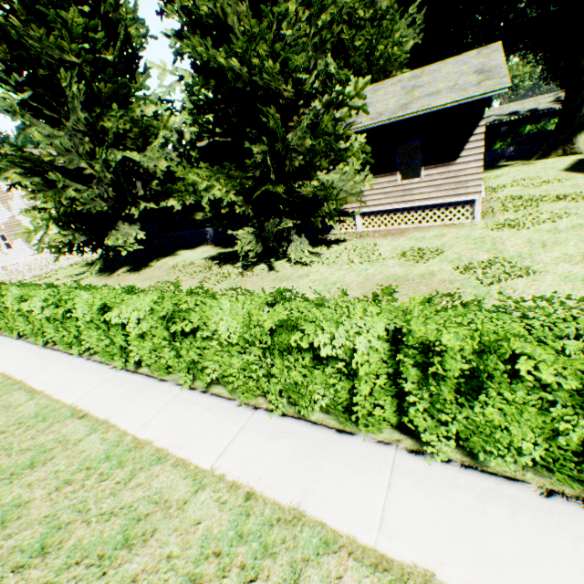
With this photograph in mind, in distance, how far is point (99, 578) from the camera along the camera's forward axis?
3.04 meters

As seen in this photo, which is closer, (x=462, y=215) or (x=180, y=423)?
(x=180, y=423)

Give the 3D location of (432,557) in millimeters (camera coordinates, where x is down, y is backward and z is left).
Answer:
(2424, -2670, -1281)

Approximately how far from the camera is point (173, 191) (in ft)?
51.1

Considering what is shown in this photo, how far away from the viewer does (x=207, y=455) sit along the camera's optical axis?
417 centimetres

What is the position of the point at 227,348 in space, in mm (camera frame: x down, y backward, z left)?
(892, -4641, 1022)

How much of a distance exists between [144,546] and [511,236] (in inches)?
474

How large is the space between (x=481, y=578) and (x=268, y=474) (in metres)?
2.28

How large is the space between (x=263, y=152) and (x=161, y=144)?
783cm

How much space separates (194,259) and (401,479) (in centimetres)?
1533

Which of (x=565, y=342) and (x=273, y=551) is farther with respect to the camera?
(x=273, y=551)

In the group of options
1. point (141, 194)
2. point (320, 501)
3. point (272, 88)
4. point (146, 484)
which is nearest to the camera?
point (320, 501)

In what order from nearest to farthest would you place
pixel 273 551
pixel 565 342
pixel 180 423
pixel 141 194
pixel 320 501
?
pixel 565 342
pixel 273 551
pixel 320 501
pixel 180 423
pixel 141 194

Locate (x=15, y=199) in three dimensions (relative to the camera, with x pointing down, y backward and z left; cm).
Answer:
(-798, -2516, 2378)

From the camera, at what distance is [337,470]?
141 inches

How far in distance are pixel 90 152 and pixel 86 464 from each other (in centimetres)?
1545

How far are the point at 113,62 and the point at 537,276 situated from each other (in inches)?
751

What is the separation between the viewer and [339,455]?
376 cm

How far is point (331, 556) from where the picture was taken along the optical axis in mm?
2820

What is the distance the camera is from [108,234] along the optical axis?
1598 centimetres

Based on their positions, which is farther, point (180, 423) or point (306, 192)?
point (306, 192)

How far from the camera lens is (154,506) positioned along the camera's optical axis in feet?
11.9

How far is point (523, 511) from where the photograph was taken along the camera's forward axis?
2840 millimetres
